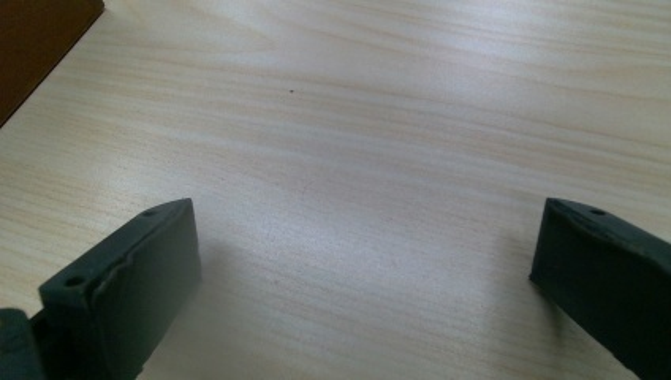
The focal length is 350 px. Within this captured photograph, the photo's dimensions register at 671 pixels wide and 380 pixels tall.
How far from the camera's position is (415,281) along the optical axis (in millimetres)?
95

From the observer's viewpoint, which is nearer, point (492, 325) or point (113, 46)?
point (492, 325)

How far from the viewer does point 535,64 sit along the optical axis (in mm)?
134

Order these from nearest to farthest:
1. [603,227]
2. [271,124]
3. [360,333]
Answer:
1. [603,227]
2. [360,333]
3. [271,124]

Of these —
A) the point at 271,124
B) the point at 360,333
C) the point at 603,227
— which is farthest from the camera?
the point at 271,124

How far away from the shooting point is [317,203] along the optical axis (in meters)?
0.107

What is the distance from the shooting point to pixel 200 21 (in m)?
0.145

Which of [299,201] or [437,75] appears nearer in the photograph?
[299,201]

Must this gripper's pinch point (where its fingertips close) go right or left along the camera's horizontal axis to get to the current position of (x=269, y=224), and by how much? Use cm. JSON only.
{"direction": "left", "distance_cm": 2.9}

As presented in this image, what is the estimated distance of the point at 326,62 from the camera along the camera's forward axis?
134mm

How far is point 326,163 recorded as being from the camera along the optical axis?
11.4 cm

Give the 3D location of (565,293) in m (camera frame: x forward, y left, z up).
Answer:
(0.075, -0.051, -0.023)

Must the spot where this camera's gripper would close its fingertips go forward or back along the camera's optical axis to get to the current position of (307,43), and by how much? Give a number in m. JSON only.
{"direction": "forward", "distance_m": 0.027}

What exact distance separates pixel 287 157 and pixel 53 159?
0.079 m

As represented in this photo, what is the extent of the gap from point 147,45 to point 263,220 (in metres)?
0.093

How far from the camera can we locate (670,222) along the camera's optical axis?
104 mm

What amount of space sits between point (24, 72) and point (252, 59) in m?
0.081

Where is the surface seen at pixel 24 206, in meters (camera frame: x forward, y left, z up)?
(0.107, 0.098, -0.005)

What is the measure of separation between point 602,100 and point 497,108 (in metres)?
0.040

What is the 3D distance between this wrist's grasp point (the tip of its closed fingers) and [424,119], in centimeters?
4.0

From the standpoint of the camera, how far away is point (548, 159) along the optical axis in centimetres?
11.4

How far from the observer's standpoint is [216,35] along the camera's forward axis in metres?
0.141

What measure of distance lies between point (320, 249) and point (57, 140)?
100mm

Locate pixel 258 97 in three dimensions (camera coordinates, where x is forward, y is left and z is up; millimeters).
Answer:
(127, 28, 34)

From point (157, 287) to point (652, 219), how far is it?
0.450 feet

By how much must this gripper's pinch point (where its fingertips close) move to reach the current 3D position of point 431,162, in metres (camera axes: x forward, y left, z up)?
(0.001, -0.023, 0.016)
